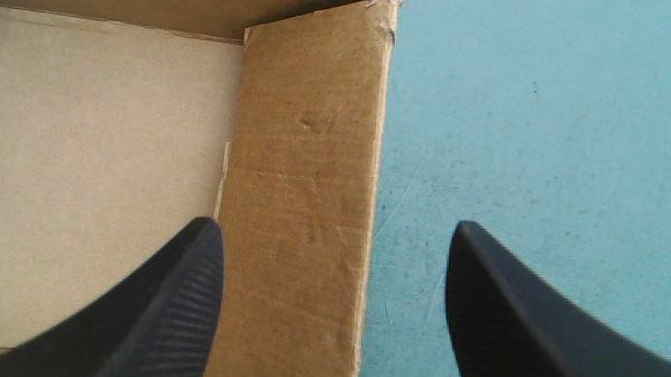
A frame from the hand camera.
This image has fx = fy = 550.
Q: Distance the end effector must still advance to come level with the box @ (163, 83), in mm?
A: Looks like 193 mm.
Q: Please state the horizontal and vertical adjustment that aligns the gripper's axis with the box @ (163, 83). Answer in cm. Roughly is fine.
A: To center the box @ (163, 83) on the tool axis, the gripper moves 9 cm left and 2 cm down.
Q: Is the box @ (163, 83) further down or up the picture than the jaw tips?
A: The box @ (163, 83) is further up in the picture.
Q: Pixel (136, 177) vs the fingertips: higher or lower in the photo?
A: Pixel (136, 177) is higher in the photo.
